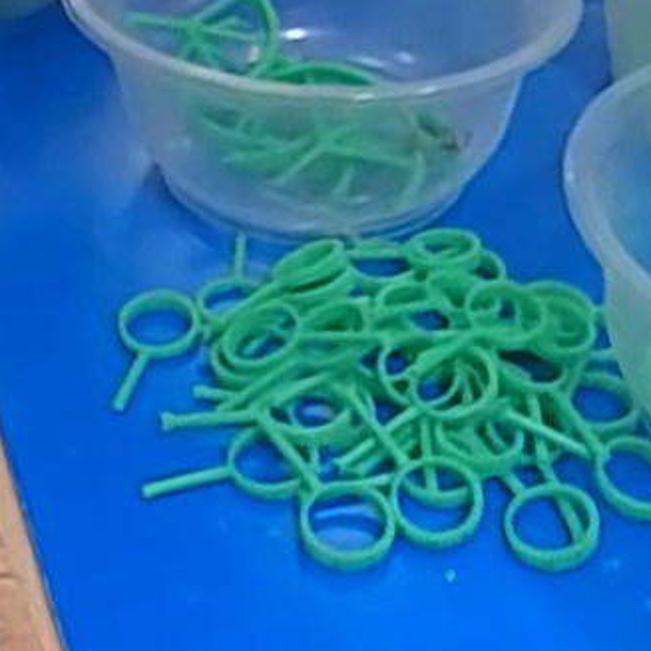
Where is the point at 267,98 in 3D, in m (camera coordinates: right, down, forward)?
(-0.016, -0.062, 0.371)

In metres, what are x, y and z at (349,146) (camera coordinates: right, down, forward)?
(0.007, -0.049, 0.367)

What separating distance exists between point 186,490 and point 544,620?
0.265 ft

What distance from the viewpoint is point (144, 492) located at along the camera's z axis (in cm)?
29.8

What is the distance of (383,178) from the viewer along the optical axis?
0.37m

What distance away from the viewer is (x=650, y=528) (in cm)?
29.8

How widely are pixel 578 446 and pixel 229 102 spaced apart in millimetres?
139

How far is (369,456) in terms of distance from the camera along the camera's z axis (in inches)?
12.04

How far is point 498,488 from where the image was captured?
0.30m

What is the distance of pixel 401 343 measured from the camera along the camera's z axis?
0.32m

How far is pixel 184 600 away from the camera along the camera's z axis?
280 mm

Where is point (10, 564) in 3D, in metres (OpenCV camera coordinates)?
(-0.065, 0.049, 0.288)

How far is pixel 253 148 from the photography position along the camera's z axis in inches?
14.83

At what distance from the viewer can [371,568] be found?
28.6 centimetres
